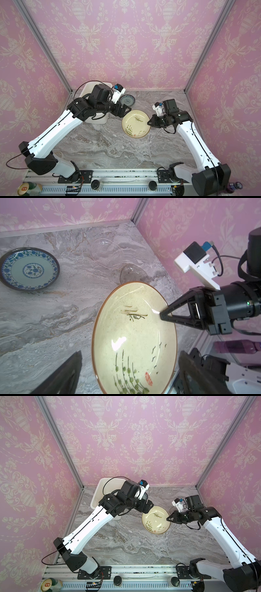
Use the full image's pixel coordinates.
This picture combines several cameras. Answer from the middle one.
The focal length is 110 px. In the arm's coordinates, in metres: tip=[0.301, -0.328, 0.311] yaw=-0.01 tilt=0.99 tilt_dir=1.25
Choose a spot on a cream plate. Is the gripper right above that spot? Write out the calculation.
Cream plate: pixel (134, 338)
Spot straight below the gripper: (107, 354)
Offset right in the image ~ 0.050 m
Offset up in the image ~ 0.022 m
Image right, in the arm's axes = (cos(yaw), sin(yaw)) = (cos(-0.01), sin(-0.01)) = (1.000, -0.010)
Image up, in the arm's axes = (-sin(yaw), cos(yaw)) = (0.010, 1.000)
Move = offset right * image right + offset up * image up = 0.050 * (1.000, -0.010) + 0.022 * (0.010, 1.000) = (0.050, 0.021) m
Target = tip + move = (0.301, -0.328) + (0.050, 0.021) = (0.351, -0.307) m
Distance to move = sqrt(0.050**2 + 0.021**2) = 0.054 m
Lined up (within 0.02 m)? 0.054 >= 0.02, so no
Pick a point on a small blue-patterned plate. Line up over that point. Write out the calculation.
Small blue-patterned plate: pixel (28, 269)
Spot straight below the gripper: (107, 354)
Offset right in the image ~ -0.222 m
Offset up in the image ~ 0.227 m
Image right, in the arm's axes = (cos(yaw), sin(yaw)) = (cos(-0.01), sin(-0.01)) = (1.000, -0.010)
Image up, in the arm's axes = (-sin(yaw), cos(yaw)) = (0.010, 1.000)
Move = offset right * image right + offset up * image up = -0.222 * (1.000, -0.010) + 0.227 * (0.010, 1.000) = (-0.220, 0.229) m
Target = tip + move = (0.301, -0.328) + (-0.220, 0.229) = (0.081, -0.099) m
Distance to move = sqrt((-0.220)**2 + 0.229**2) = 0.318 m
Lined up already (within 0.02 m)? 0.318 >= 0.02, so no
